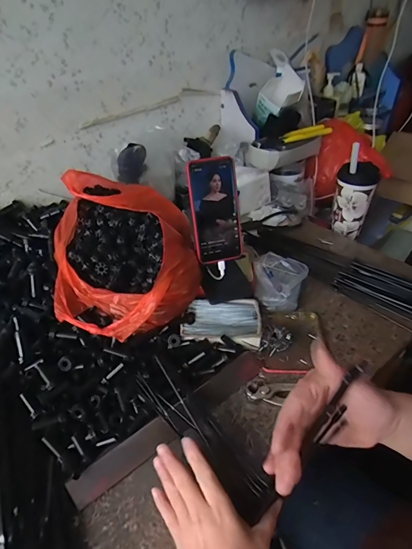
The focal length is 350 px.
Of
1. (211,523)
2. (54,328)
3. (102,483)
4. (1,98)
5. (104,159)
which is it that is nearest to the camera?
(211,523)

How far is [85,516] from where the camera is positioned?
0.395 metres

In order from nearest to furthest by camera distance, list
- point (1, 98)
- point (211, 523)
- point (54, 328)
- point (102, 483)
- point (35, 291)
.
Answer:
point (211, 523) < point (102, 483) < point (54, 328) < point (35, 291) < point (1, 98)

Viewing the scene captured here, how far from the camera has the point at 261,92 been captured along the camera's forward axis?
918mm

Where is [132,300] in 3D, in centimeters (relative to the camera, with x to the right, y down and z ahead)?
(-10.7, 3.8, 50.4)

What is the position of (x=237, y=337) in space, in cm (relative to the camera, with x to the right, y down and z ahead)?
(5.0, 9.9, 54.1)

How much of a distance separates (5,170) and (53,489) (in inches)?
22.48

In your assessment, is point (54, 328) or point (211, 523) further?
point (54, 328)

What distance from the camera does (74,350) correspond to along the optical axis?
485 millimetres

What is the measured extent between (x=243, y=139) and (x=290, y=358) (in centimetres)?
59.9

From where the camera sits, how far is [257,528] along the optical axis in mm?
353

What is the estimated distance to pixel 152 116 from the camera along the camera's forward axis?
2.648ft

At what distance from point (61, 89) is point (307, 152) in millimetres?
581

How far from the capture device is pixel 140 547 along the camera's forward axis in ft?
1.211

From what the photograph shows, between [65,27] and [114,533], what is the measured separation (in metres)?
0.781

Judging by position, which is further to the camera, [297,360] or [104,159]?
[104,159]

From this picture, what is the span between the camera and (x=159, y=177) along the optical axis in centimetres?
75.8

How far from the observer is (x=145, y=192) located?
586 millimetres

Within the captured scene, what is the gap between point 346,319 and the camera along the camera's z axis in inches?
23.49

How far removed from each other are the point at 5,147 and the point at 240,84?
0.594 metres

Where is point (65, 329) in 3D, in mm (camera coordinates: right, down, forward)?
(-203, 79, 502)

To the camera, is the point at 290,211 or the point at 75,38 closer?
the point at 75,38

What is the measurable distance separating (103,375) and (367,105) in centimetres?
122.3
